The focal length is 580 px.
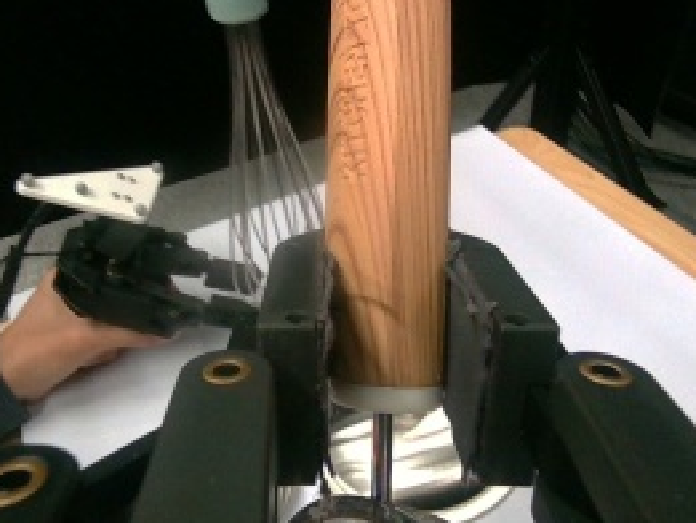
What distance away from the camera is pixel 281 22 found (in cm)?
134.0

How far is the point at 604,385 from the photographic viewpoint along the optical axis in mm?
70

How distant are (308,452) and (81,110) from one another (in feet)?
4.30

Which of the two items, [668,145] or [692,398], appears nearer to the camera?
[692,398]

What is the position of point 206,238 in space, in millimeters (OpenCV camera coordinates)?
(-133, -21, 539)

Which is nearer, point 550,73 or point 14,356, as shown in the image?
point 14,356

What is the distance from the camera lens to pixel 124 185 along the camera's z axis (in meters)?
0.35

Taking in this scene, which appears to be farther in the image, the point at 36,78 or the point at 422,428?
the point at 36,78

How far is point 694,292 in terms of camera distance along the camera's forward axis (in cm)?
44.7

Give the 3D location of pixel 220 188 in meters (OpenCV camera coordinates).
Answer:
(-0.338, -0.194, 1.516)

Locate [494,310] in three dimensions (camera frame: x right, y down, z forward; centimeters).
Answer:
(2.0, 0.7, 8.0)

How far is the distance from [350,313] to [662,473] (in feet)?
0.17

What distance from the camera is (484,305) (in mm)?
83

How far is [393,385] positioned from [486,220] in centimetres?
44.9

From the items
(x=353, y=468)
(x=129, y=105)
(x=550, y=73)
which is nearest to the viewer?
(x=353, y=468)

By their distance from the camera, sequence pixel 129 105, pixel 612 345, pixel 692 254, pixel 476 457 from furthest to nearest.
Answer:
pixel 129 105 > pixel 692 254 > pixel 612 345 > pixel 476 457

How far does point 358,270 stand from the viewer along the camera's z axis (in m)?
0.10

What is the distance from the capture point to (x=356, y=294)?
9.5cm

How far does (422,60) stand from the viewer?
0.10 metres

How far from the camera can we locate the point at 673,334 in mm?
421

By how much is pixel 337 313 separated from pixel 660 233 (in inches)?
19.98

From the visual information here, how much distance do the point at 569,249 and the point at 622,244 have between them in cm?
4.4

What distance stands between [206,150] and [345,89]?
1402 millimetres
